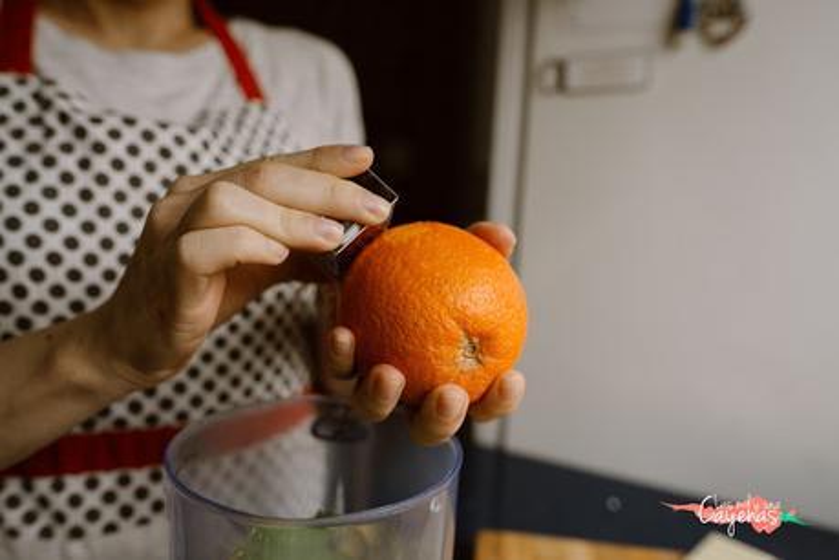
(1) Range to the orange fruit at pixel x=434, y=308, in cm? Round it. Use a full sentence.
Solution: The orange fruit at pixel x=434, y=308 is at a depth of 37 centimetres.
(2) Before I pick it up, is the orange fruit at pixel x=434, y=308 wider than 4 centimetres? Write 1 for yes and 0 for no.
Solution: 1
